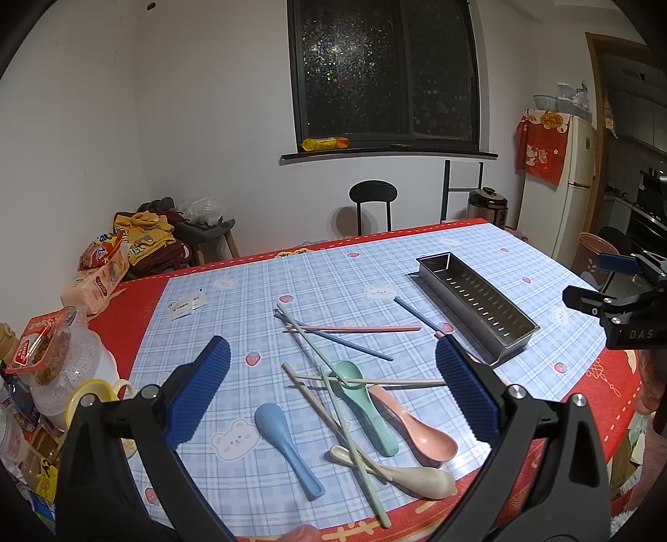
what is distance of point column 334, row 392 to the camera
31.7 cm
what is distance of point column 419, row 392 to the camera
30.4 cm
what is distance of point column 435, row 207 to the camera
163.9 cm
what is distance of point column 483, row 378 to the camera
7.2 cm
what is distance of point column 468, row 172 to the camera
157.6 cm
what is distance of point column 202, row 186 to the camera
117.0 cm
